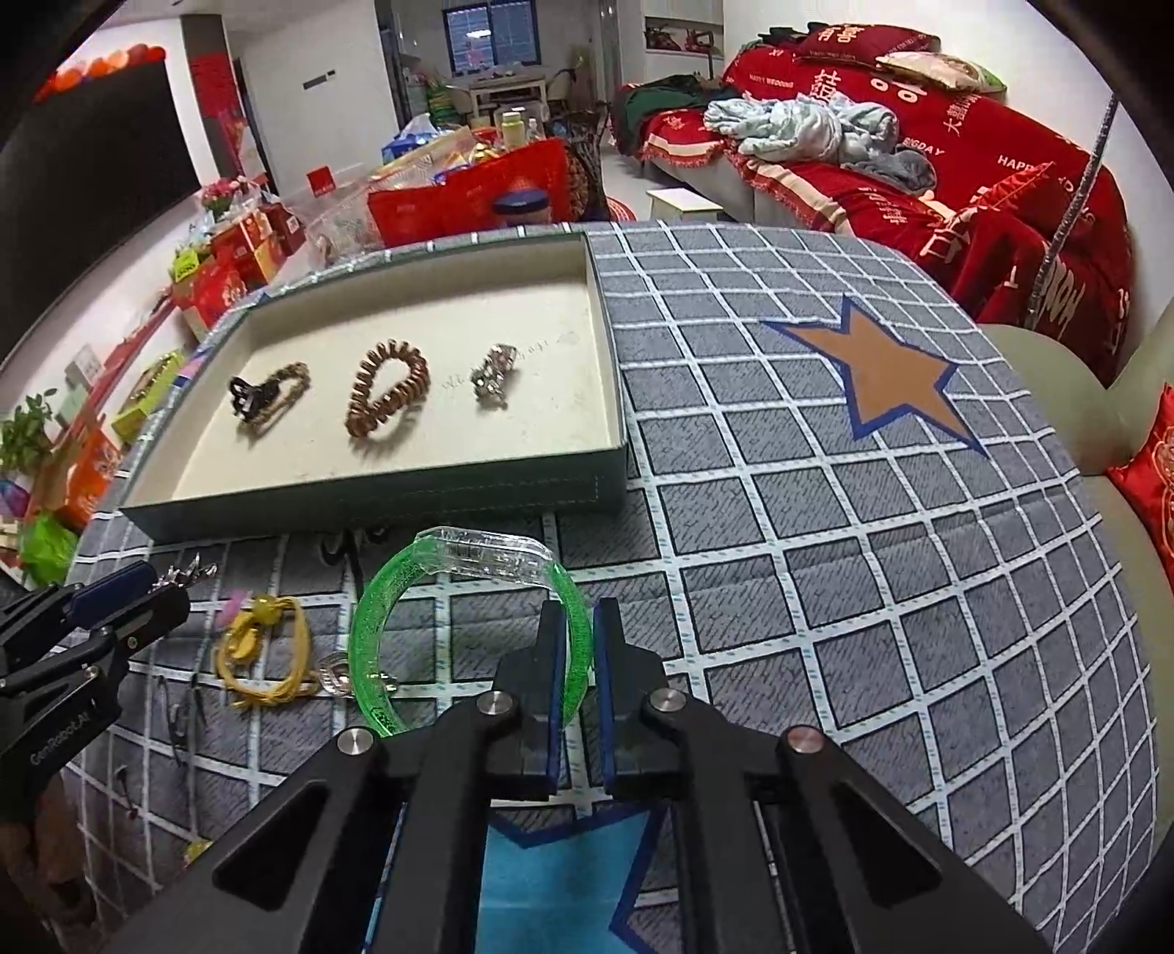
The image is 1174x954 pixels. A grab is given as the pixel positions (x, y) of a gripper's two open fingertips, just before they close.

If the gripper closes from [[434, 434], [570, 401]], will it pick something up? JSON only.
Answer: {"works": false, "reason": "misses"}

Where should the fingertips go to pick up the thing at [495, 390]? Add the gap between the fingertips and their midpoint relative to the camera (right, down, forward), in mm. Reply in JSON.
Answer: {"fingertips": [[467, 376], [528, 378]], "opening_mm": 35, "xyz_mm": [-41, -66, 229]}

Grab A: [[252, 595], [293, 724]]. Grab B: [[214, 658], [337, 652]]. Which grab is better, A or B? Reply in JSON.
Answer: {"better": "B", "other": "slips"}

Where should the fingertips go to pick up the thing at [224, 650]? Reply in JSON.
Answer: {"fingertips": [[207, 653], [346, 655]]}

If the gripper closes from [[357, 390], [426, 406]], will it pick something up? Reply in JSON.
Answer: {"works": true}

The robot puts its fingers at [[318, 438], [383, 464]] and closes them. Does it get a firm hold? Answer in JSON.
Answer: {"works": false, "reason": "misses"}

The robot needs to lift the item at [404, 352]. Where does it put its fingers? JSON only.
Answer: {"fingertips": [[338, 393], [451, 402]]}

